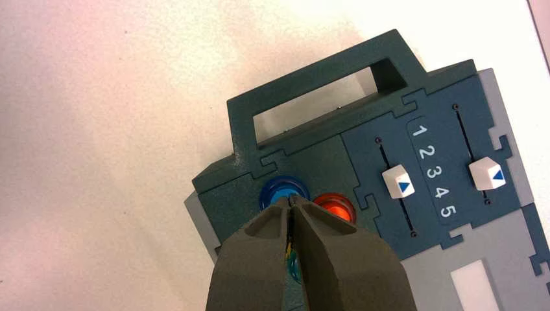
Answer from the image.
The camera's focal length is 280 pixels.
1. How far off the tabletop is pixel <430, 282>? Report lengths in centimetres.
8.7cm
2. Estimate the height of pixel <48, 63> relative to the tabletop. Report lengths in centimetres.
0.0cm
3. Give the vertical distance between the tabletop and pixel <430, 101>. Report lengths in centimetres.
8.8cm
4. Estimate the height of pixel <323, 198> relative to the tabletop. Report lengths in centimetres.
9.0cm
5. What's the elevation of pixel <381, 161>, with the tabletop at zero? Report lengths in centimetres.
8.8cm
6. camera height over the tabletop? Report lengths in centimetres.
26.3cm
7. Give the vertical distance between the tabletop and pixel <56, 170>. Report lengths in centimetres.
0.0cm
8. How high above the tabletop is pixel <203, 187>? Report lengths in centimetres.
8.7cm
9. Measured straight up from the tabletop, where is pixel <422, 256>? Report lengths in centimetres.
8.7cm
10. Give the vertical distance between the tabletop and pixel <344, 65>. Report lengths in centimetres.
8.6cm
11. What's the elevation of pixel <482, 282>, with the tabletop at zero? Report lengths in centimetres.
8.7cm
